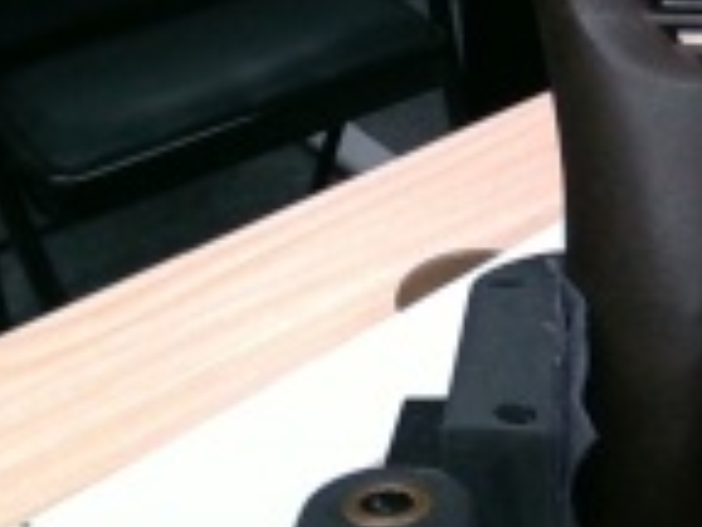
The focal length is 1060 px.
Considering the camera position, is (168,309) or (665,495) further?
(168,309)

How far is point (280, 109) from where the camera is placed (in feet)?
3.11

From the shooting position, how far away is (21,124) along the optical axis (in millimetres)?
918

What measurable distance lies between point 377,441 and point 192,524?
0.156 feet

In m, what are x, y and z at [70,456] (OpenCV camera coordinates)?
(-0.074, 0.053, 0.309)

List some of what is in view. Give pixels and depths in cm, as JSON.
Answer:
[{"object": "dark brown plastic comb", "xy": [665, 368], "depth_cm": 9.6}]

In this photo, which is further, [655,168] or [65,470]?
[65,470]

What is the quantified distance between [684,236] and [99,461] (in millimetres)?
239

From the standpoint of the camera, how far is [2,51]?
1.00 m

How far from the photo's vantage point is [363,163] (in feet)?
5.05

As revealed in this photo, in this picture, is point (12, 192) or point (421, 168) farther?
point (12, 192)

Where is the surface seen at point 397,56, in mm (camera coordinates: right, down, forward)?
(47, -185, 980)

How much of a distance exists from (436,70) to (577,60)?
36.52 inches

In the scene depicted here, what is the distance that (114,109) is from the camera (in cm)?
92.1

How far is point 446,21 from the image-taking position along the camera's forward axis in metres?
1.05

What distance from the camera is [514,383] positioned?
84 millimetres

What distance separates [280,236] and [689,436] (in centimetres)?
29.4

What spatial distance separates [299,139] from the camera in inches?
38.26
